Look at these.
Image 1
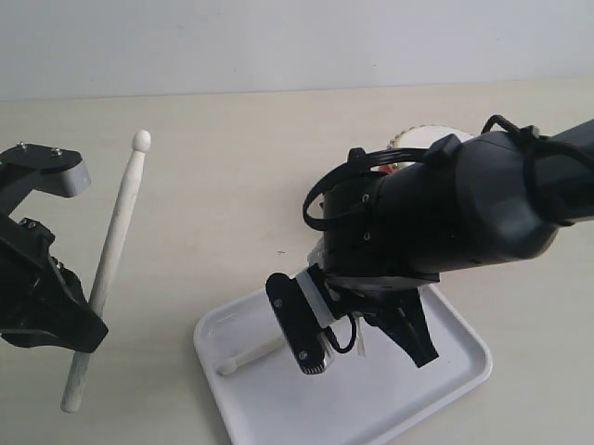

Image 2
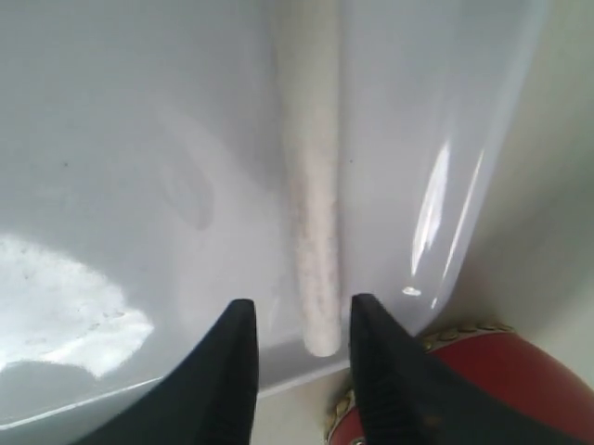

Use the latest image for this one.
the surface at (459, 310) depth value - 0.21 metres
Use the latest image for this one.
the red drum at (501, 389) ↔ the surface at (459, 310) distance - 0.04 metres
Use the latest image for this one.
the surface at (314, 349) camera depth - 0.18 metres
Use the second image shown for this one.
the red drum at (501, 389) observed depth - 0.18 metres
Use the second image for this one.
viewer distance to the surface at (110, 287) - 0.13 metres
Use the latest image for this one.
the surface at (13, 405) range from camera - 0.14 metres
